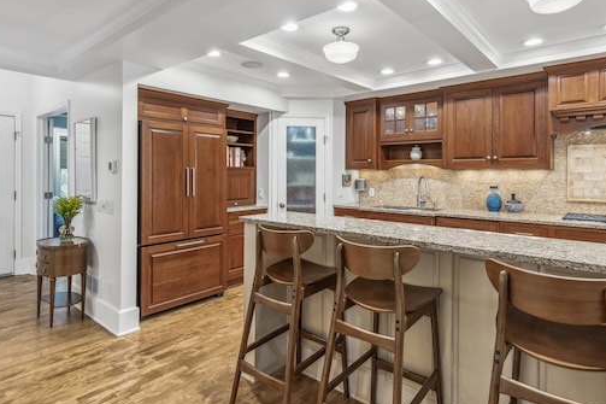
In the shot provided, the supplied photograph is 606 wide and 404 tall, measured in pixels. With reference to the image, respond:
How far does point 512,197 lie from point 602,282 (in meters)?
3.43

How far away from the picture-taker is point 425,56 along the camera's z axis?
3740 mm

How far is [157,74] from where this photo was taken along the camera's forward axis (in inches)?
140

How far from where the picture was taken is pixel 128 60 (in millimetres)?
3246

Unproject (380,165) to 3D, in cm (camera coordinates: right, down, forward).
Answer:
(105, -50, 503)

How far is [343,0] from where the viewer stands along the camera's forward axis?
2062mm

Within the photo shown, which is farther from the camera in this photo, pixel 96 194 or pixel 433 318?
pixel 96 194

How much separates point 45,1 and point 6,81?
3289mm

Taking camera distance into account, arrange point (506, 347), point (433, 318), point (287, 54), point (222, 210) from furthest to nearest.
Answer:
point (222, 210), point (287, 54), point (433, 318), point (506, 347)

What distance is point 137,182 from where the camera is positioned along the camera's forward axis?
11.6 feet

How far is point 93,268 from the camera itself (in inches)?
151

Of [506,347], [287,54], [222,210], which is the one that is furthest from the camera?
[222,210]

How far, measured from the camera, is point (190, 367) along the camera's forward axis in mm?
2799

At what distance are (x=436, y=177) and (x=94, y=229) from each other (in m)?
3.99

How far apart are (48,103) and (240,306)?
351 centimetres

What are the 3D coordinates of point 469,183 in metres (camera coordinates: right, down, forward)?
(2.06, -0.23, 4.57)

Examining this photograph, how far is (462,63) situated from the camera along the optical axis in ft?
12.4

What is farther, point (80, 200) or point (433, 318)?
point (80, 200)

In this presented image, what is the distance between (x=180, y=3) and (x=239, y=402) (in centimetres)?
242

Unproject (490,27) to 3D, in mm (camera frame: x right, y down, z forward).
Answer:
(1547, -1438, 2966)

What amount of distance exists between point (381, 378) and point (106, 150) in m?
3.04

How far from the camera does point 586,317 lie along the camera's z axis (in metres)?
1.15

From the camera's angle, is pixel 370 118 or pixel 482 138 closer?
pixel 482 138
